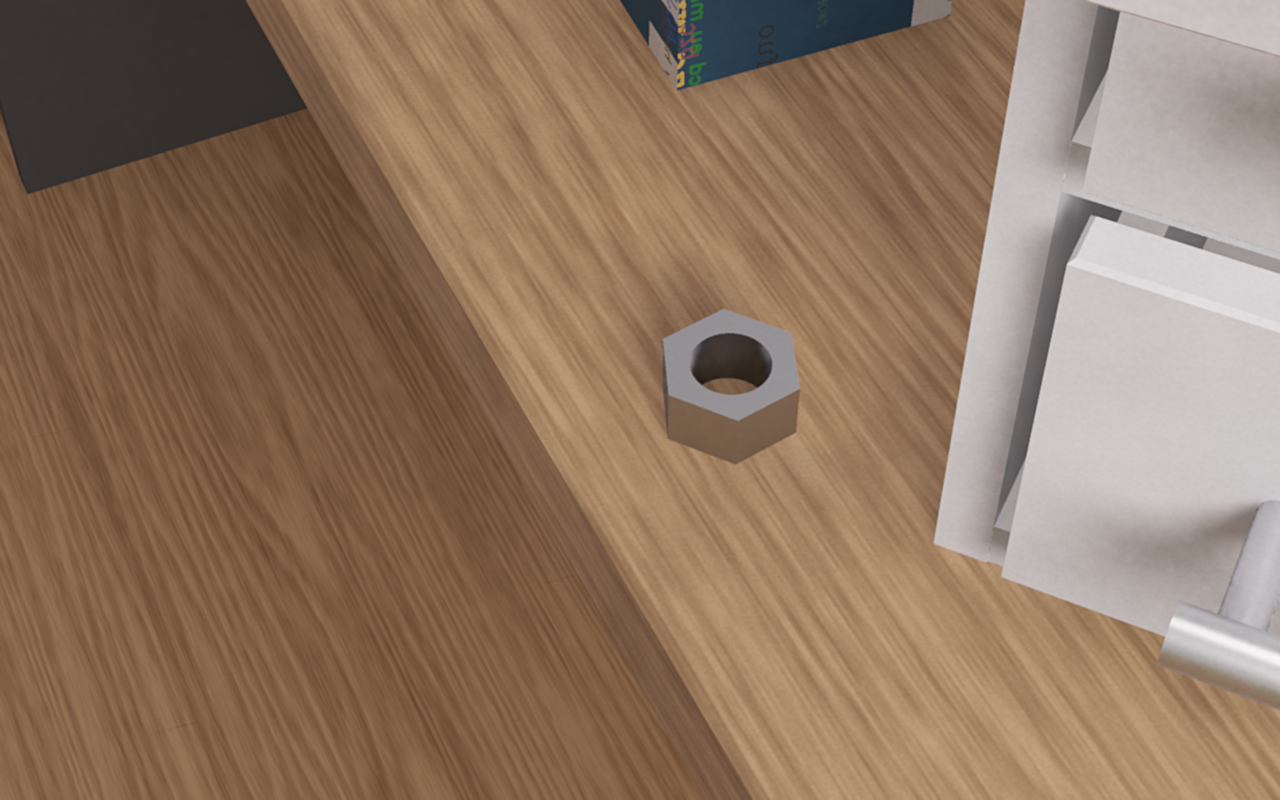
How far back from the lens is the nut at pixel (734, 358)? -> 45.1 cm
From this vantage point, how far off is the spot at pixel (1189, 636)? -> 34.4 cm
Give me the range from the camera to the spot at pixel (378, 640). -> 116.6 cm
How far does the spot at pixel (1269, 652) lie from the point of view of this shot? -> 34.1 cm
I want to know how far the spot at pixel (786, 353) is from the camera. -> 44.2 cm
What distance is the spot at pixel (1213, 94) from the camera at? -> 31.2 cm
Depth reading at the spot at pixel (731, 315)? -> 44.9 cm
Could you estimate how far the spot at pixel (1264, 438) is from the camera? -> 35.4 cm
